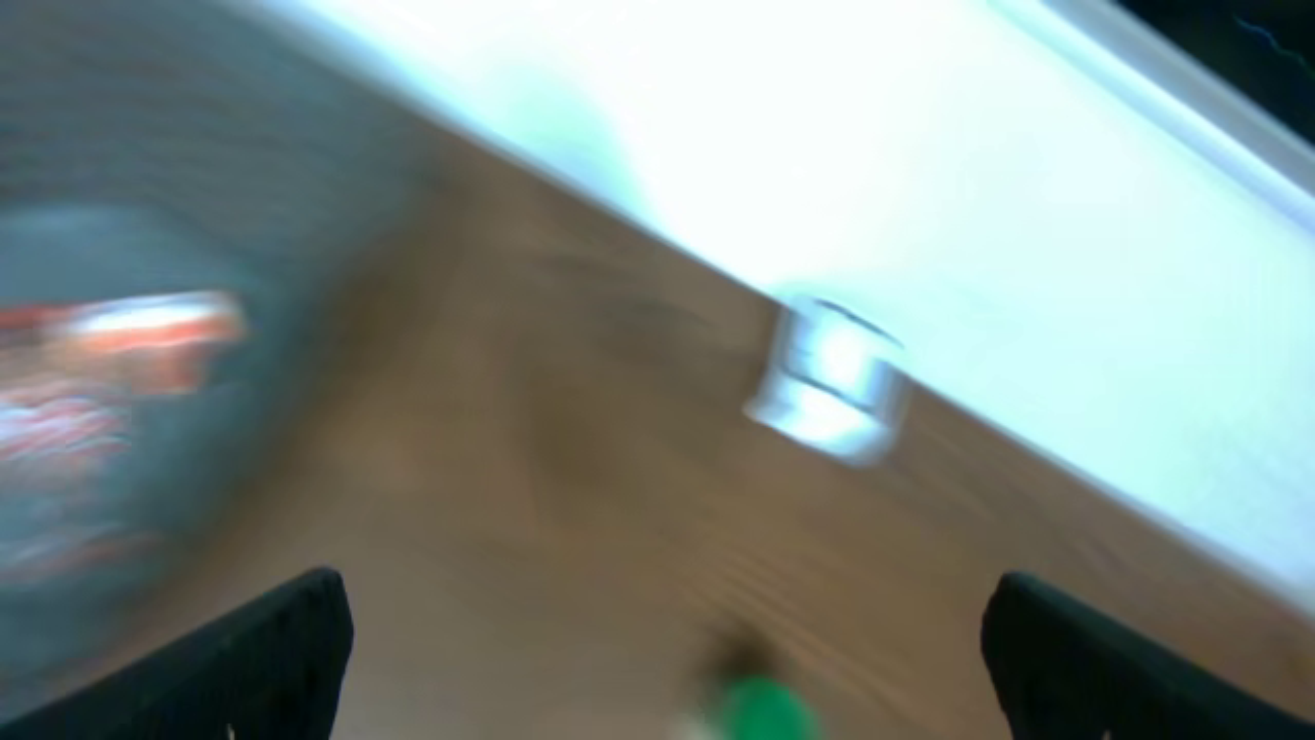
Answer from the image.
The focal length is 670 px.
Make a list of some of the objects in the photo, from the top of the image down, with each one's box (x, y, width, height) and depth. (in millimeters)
- gray bin: [0, 0, 429, 715]; 544 mm
- orange and white package: [45, 292, 202, 103]; 473 mm

